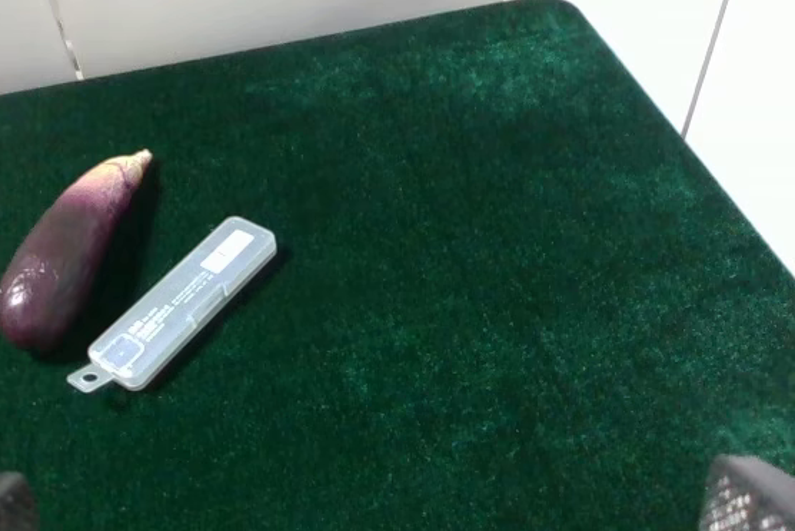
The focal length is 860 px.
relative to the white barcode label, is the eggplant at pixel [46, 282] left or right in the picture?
left
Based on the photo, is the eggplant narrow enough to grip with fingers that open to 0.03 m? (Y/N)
N
